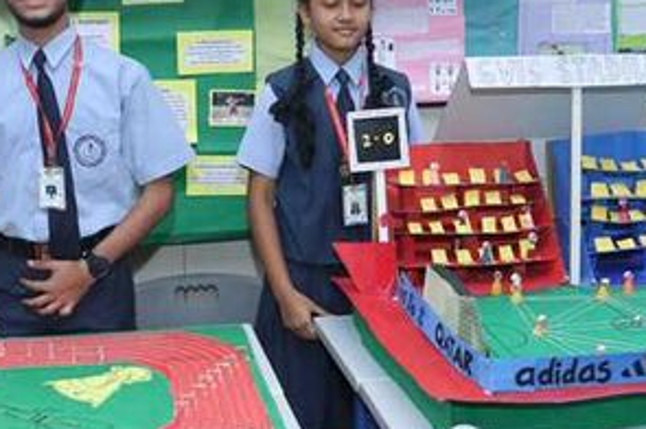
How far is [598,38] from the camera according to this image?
326 centimetres

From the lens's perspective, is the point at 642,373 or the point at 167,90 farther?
the point at 167,90

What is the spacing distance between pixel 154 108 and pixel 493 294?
86cm

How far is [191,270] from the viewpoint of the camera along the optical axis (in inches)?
124

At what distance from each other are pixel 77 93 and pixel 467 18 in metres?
1.33

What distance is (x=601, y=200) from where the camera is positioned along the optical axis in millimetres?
2248

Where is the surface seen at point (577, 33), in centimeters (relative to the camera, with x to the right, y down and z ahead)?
(79, -56, 324)

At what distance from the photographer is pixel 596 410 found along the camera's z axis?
167cm

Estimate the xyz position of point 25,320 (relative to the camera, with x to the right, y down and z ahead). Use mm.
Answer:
(-653, 231, 2297)

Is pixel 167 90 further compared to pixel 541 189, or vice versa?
pixel 167 90

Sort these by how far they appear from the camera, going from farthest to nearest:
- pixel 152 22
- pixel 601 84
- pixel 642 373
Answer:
1. pixel 152 22
2. pixel 601 84
3. pixel 642 373

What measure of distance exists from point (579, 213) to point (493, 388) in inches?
27.0

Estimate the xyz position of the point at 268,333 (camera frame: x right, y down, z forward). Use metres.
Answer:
(-0.14, 0.29, 2.59)

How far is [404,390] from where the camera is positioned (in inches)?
73.6

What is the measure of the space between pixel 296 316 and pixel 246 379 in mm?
499

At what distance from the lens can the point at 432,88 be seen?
10.4 feet

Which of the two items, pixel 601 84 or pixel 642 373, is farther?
pixel 601 84

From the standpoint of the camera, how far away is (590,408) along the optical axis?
65.4 inches

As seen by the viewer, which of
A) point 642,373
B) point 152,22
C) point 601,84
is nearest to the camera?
point 642,373

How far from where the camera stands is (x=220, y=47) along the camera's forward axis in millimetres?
2959

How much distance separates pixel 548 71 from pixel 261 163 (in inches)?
28.9

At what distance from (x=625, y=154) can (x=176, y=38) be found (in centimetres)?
128

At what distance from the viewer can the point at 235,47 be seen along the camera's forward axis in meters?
2.97
